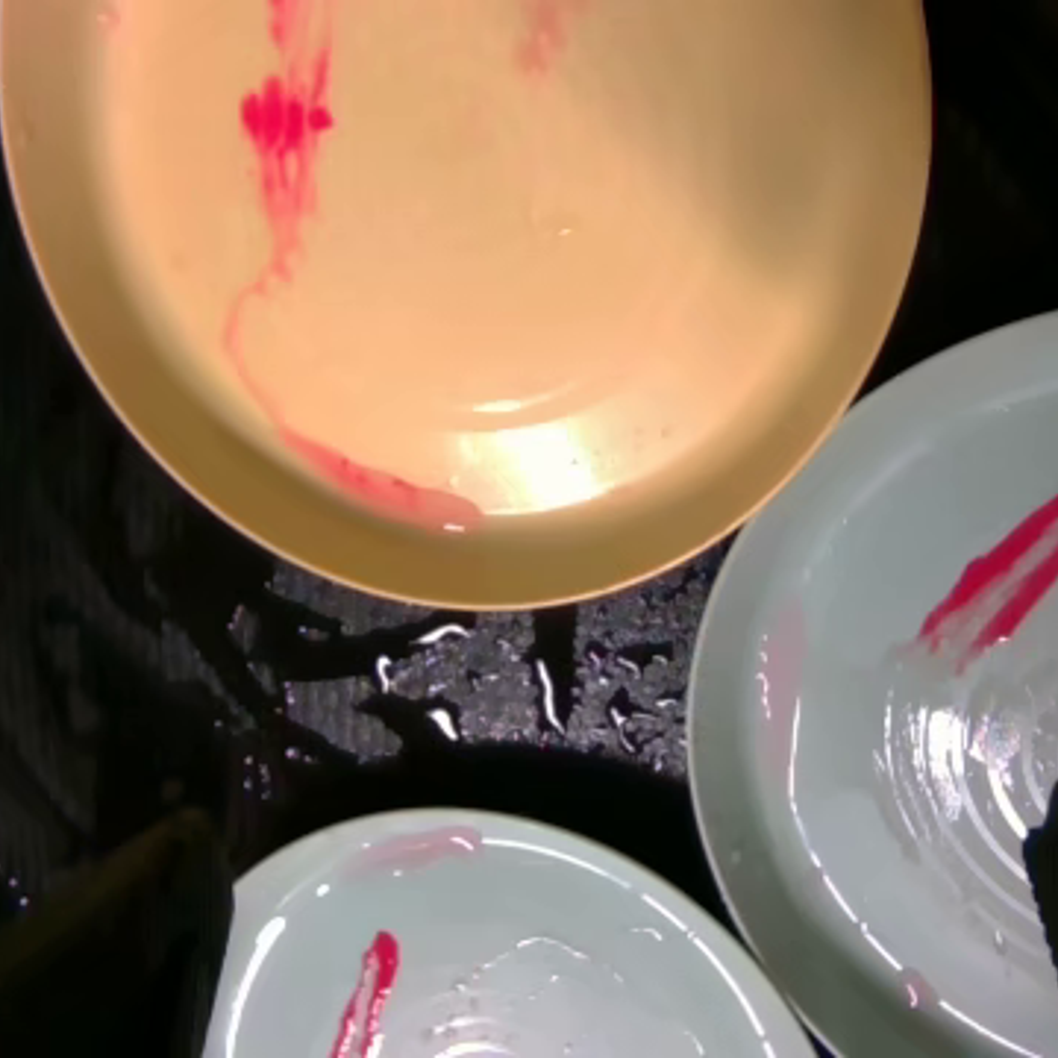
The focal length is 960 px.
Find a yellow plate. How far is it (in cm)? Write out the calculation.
Position in the image: (474, 248)
Edge pixels: (54, 304), (894, 304)
Size in pixels = 894 - 54 = 840 px
Real size ≈ 17.6 cm
Distance = focal length * real size / size in pixels = 960 * 17.6 / 840 = 20.1 cm
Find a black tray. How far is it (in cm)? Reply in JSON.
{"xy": [69, 665], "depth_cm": 26.0}
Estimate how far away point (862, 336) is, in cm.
18.1
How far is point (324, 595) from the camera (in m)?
0.242
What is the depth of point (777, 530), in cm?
20.1
